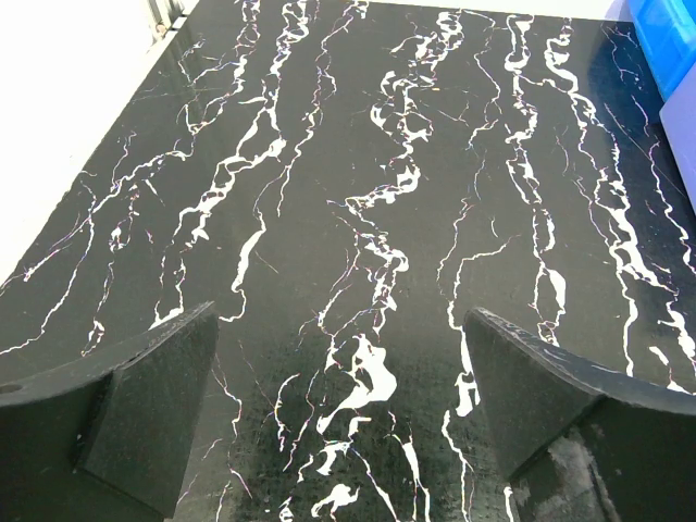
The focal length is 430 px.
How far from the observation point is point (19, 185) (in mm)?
308

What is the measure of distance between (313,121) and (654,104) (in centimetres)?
29.3

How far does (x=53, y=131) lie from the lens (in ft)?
1.120

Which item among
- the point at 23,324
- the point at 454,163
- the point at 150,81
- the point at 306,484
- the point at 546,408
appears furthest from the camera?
the point at 150,81

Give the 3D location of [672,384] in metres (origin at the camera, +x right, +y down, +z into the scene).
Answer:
(0.177, 0.065, 0.229)

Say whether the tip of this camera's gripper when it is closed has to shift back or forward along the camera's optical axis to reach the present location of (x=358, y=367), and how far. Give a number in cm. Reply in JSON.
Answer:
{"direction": "forward", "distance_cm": 8.6}

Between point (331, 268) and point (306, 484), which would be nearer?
point (306, 484)

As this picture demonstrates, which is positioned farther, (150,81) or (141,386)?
(150,81)

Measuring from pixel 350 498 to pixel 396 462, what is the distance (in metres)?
0.028

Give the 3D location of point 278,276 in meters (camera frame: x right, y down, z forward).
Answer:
(-0.044, 0.007, 0.267)

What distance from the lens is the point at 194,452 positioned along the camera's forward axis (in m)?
0.211

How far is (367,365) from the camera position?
0.236m

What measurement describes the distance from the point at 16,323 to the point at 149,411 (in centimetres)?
21.4

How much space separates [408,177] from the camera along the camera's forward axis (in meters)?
0.314

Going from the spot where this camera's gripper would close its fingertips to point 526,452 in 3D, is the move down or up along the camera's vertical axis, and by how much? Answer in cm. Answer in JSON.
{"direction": "down", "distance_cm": 2.6}

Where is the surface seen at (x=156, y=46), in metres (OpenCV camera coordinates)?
(-0.190, -0.215, 0.413)

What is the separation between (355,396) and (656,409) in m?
0.175

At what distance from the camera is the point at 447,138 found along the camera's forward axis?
1.109 feet

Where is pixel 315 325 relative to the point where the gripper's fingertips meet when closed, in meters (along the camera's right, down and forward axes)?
(-0.018, 0.016, 0.100)

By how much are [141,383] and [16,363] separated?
202 mm

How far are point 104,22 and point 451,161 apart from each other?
0.364 m

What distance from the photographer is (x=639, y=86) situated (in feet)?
1.235

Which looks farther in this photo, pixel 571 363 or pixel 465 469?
pixel 465 469

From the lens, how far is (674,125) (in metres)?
0.323

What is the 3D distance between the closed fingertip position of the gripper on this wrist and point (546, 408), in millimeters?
74

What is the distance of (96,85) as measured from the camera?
37.8cm

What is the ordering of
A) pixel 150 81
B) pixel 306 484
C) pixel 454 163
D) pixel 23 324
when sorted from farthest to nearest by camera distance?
pixel 150 81
pixel 454 163
pixel 23 324
pixel 306 484
